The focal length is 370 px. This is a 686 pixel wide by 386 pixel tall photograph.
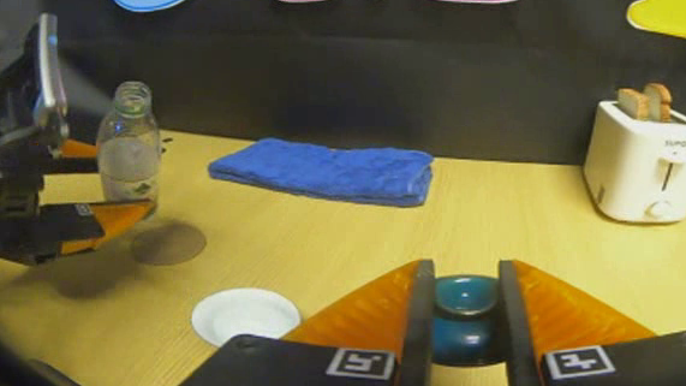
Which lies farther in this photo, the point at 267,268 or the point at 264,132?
the point at 264,132

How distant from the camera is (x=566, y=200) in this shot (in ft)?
1.39

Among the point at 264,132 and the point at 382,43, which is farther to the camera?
the point at 264,132

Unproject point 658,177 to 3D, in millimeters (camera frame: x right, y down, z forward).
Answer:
(339, -7, 286)

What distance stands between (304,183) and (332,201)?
5.1cm

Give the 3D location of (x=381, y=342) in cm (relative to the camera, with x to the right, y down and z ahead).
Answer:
(0.7, 4.6, 9.0)

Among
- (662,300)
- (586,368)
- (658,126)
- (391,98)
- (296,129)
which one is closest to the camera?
(586,368)

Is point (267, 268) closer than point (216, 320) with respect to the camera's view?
No

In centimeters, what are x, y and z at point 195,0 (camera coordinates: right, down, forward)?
(-30.8, -35.8, 51.9)

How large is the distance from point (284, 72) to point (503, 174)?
1.309 feet

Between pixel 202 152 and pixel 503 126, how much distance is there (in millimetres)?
546

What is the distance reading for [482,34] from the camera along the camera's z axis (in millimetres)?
421

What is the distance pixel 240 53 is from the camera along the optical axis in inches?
22.27

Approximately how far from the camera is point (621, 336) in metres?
0.07

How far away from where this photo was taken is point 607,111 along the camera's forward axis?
37.3 centimetres

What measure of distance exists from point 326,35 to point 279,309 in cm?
42.9

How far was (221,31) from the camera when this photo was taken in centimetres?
54.7

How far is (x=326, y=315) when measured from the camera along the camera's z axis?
108 mm

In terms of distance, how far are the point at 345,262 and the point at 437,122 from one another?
303 millimetres

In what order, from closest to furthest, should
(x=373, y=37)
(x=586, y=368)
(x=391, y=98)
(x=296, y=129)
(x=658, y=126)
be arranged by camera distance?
1. (x=586, y=368)
2. (x=658, y=126)
3. (x=373, y=37)
4. (x=391, y=98)
5. (x=296, y=129)

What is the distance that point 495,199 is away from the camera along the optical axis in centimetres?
45.2

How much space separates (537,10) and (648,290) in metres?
0.42

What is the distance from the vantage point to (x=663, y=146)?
26.7 cm
